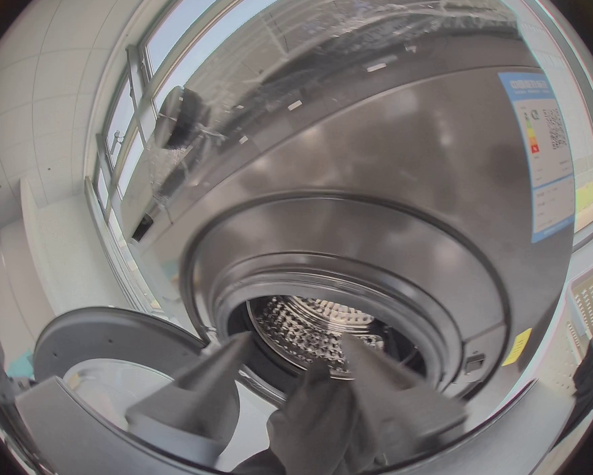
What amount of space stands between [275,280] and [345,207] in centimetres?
8.9

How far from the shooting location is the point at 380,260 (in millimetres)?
116

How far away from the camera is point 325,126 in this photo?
89mm

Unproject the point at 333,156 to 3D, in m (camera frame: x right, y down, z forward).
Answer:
(0.021, -0.047, 0.095)

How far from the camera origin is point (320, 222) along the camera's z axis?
121 mm

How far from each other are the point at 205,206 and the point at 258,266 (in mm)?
74

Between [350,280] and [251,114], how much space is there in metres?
0.136

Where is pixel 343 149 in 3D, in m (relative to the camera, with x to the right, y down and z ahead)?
(0.027, -0.050, 0.091)

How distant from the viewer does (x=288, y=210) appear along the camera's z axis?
124mm

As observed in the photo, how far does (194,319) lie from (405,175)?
0.355m

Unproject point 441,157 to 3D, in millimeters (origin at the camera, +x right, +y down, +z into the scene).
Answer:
(78, -43, 73)

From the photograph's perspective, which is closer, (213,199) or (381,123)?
(381,123)

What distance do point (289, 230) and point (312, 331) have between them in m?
0.376

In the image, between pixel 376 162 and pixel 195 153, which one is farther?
pixel 195 153

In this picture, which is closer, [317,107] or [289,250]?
[317,107]

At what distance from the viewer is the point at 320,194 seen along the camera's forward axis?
4.24 inches

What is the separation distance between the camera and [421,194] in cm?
8.5

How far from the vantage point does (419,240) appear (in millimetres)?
98

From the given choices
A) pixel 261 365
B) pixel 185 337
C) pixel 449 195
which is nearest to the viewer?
pixel 449 195

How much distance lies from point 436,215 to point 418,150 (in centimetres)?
3.8

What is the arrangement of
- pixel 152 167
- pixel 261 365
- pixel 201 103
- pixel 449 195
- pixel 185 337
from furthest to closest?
pixel 261 365 > pixel 185 337 > pixel 152 167 > pixel 201 103 > pixel 449 195

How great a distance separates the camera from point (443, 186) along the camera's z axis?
3.07 inches

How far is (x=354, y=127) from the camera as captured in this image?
0.084m
